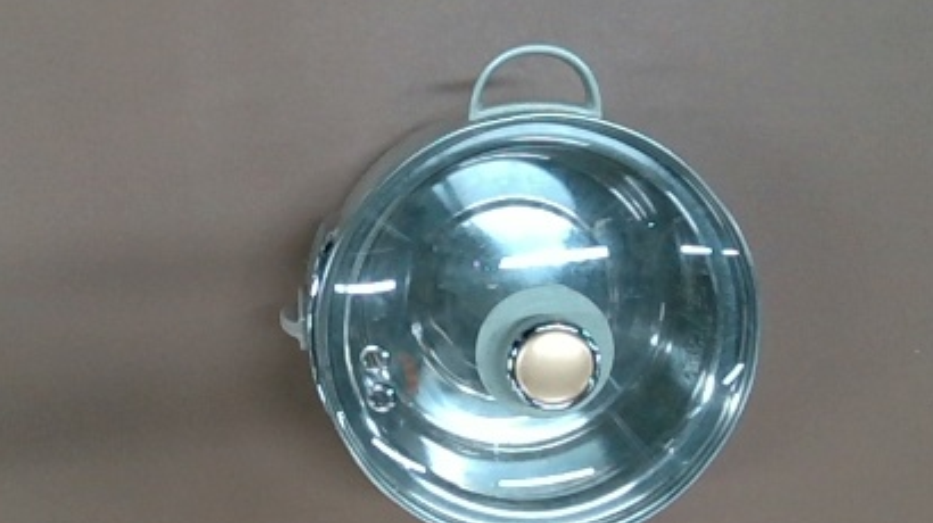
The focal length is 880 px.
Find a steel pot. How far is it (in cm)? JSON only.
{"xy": [522, 321], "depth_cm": 43.3}
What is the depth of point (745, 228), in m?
0.597
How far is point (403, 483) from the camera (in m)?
0.484
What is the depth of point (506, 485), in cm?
52.2
